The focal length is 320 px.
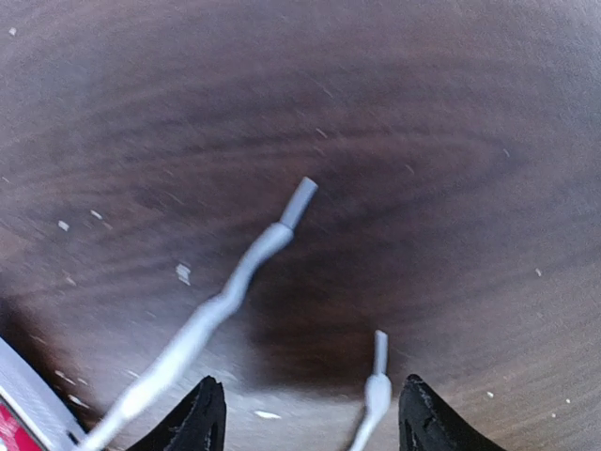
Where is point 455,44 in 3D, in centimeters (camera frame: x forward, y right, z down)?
(11.7, 6.8, -8.0)

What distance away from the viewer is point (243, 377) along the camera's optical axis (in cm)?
11.7

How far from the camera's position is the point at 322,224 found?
117 mm

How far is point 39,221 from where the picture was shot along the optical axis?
11.8cm

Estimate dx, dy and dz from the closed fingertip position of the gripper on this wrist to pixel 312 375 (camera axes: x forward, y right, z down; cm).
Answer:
(2.4, 0.1, 0.5)

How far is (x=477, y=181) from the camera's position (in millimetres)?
116

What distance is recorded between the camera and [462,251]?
0.380 feet

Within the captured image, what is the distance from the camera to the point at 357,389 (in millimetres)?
116

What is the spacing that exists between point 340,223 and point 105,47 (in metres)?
0.14

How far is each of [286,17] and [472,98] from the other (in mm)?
87

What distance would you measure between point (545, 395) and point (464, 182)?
0.394 ft

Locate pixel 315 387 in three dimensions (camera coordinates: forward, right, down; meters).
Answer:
(0.116, 0.004, 0.066)

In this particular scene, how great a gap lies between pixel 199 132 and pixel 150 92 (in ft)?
0.10

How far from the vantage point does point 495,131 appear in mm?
116

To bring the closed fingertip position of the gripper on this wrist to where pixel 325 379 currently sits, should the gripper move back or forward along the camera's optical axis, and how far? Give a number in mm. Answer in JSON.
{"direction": "forward", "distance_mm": 24}

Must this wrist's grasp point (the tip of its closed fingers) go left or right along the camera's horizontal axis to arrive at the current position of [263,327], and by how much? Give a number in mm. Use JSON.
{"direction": "left", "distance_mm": 18}

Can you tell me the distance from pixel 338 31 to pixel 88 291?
0.516ft

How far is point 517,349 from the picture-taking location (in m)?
0.12

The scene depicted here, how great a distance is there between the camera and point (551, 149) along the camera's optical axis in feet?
0.38

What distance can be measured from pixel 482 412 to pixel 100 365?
0.591 ft

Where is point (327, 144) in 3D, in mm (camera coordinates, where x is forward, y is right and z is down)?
(117, 8, -30)

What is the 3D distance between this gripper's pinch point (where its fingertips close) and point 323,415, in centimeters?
3.5
